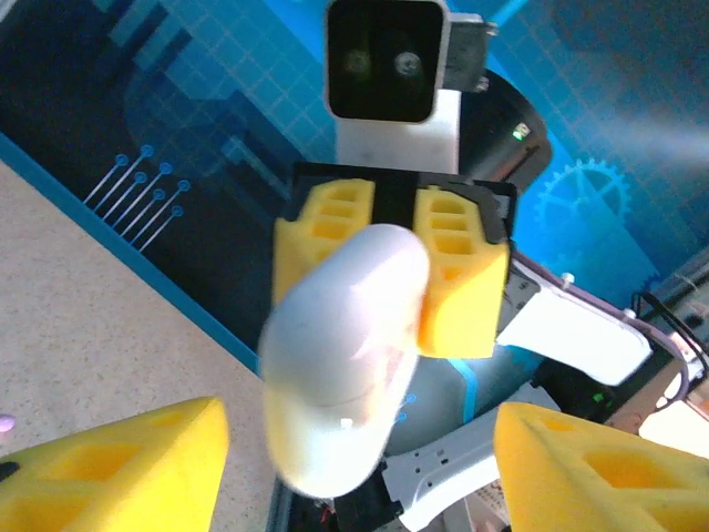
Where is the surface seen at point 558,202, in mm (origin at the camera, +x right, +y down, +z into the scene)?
(321, -99, 673)

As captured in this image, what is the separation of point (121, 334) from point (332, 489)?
53.6 cm

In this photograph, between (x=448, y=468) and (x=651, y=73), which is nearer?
(x=448, y=468)

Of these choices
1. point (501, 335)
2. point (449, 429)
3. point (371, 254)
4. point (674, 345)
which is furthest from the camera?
point (449, 429)

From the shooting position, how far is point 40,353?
427mm

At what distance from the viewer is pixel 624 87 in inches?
24.59

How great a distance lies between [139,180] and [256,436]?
425mm

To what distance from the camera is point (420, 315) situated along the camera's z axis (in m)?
0.10

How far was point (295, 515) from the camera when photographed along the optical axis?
53.2 cm

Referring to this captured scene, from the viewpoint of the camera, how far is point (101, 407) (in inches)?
17.24

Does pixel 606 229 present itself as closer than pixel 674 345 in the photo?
No

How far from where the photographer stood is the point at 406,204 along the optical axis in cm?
16.6

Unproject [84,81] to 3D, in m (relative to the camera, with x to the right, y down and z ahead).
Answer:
(-0.393, -0.268, 0.622)

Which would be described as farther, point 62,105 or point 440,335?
point 62,105

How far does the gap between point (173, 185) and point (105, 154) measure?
0.11m

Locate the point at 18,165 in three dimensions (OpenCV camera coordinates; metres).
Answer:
(-0.492, -0.146, 0.624)

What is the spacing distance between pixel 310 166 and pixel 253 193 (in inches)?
20.95

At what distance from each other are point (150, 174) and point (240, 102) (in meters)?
0.18

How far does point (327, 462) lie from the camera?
0.07 m

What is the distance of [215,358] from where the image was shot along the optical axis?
647 mm

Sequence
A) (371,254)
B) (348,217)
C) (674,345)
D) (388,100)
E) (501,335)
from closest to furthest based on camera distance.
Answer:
1. (371,254)
2. (348,217)
3. (388,100)
4. (501,335)
5. (674,345)

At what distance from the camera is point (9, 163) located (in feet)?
2.02

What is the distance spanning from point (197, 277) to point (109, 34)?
14.74 inches
